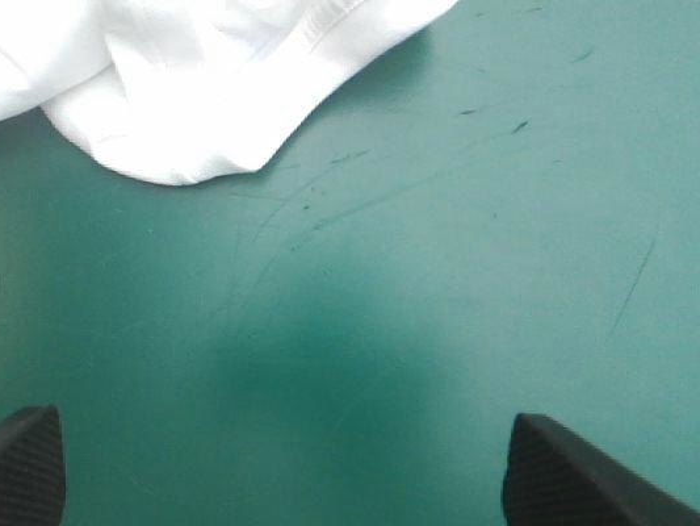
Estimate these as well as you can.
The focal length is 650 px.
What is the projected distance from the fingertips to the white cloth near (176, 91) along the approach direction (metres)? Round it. Close to 0.14 m.
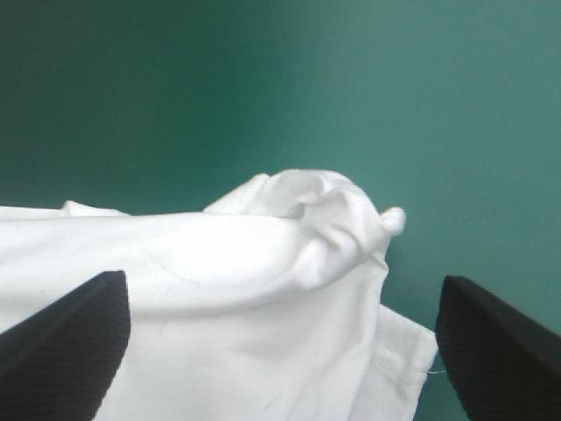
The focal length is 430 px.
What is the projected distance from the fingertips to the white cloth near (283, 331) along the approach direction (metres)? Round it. Close to 0.07 m.
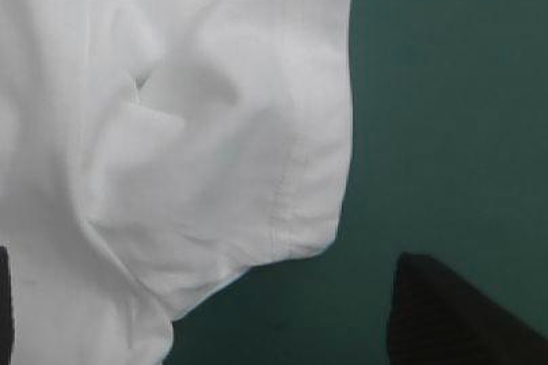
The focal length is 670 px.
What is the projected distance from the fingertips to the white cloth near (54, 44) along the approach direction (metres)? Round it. Close to 0.12 m.
